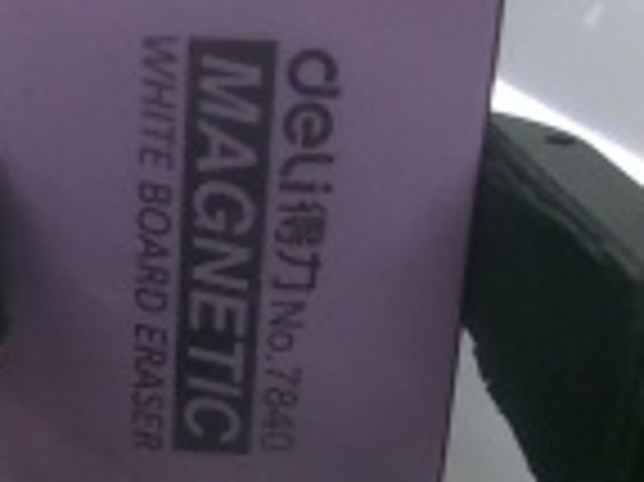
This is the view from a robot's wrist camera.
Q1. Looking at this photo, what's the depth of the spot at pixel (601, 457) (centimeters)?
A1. 7.9 centimeters

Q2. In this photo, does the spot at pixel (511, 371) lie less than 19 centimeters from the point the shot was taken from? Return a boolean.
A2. true

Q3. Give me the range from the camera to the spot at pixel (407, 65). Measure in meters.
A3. 0.084 meters

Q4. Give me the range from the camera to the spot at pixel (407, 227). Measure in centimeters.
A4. 8.9 centimeters

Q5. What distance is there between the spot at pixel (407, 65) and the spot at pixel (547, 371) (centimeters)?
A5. 2.7 centimeters

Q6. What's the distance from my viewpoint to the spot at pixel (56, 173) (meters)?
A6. 0.084 meters

